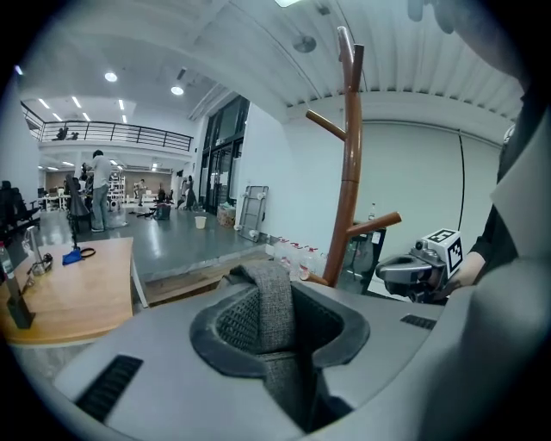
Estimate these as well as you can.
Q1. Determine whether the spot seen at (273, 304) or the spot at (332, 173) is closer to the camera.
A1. the spot seen at (273, 304)

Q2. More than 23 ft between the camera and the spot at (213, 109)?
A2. nope

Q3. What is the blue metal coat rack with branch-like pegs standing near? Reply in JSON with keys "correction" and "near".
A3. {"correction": "the rack is brown and looks wooden, not blue metal", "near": "a pale wall"}

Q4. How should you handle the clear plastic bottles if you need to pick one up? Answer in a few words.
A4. Grip gently, keep it upright

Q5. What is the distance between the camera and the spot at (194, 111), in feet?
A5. 12.4 ft

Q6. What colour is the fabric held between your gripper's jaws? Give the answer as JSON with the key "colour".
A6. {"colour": "grey"}

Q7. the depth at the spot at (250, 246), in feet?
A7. 7.6 ft

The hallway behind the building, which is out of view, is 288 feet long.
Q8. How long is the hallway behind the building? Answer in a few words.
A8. 288 feet

